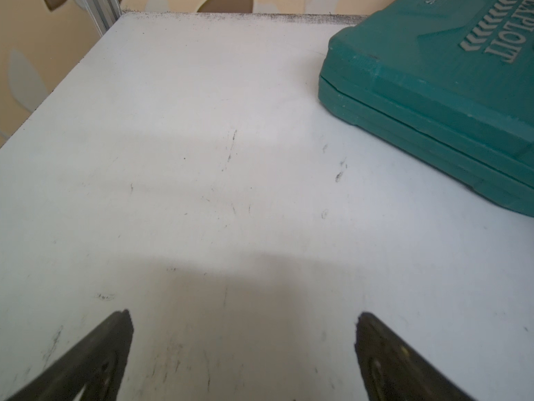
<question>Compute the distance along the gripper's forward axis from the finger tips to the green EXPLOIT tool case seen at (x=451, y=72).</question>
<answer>113 millimetres in the pointing direction.</answer>
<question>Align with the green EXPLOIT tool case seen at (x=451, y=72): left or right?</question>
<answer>Right.</answer>
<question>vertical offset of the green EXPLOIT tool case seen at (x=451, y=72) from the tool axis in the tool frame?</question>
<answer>It's 86 millimetres up.</answer>
